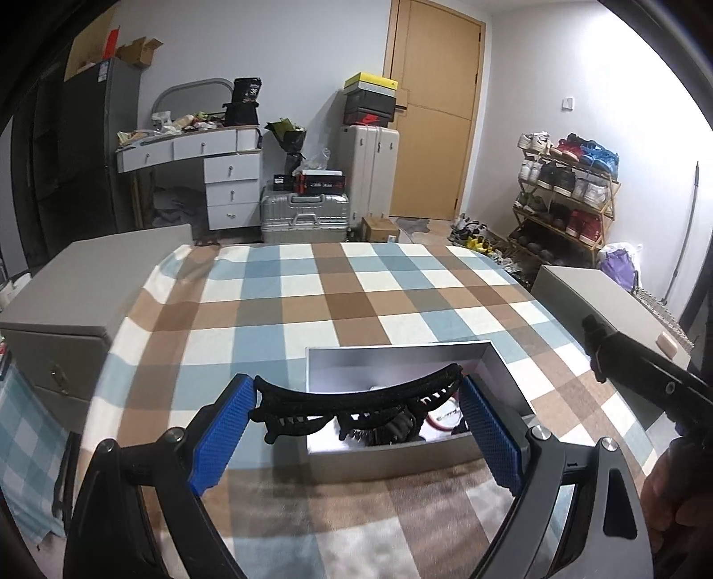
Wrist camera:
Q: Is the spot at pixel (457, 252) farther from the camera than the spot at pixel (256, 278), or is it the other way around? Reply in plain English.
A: Comparing how far the spot at pixel (457, 252) and the spot at pixel (256, 278) are from the camera, the farther is the spot at pixel (457, 252).
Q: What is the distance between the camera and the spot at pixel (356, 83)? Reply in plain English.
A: The spot at pixel (356, 83) sits 128.7 centimeters from the camera.
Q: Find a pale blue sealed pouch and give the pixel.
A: This image doesn't seem to have a pale blue sealed pouch in it.
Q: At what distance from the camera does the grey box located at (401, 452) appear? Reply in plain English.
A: The distance between the camera and the grey box located at (401, 452) comes out to 16.0 centimeters.
